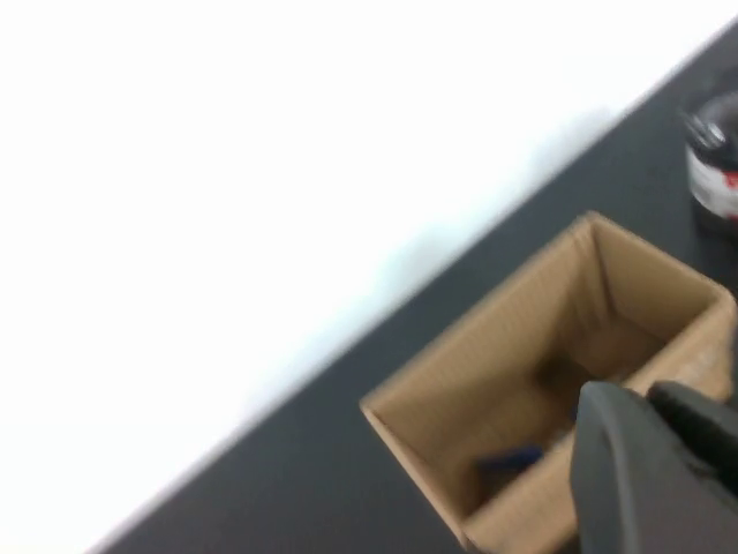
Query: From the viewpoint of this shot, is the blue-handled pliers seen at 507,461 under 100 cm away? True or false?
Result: true
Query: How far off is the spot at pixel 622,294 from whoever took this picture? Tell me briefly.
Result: The depth of the spot at pixel 622,294 is 48.7 cm.
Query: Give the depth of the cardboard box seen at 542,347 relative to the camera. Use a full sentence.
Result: Relative to the camera, the cardboard box seen at 542,347 sits at a depth of 50.0 cm.
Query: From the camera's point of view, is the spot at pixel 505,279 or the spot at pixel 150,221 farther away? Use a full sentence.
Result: Of the spot at pixel 150,221 and the spot at pixel 505,279, the one farther from the camera is the spot at pixel 505,279.
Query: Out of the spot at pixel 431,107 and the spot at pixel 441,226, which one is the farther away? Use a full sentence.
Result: Of the pair the spot at pixel 431,107 and the spot at pixel 441,226, the one farther out is the spot at pixel 441,226.
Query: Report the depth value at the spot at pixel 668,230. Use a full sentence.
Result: The range from the camera to the spot at pixel 668,230 is 55.7 cm.
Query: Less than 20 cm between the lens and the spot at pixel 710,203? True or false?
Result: false
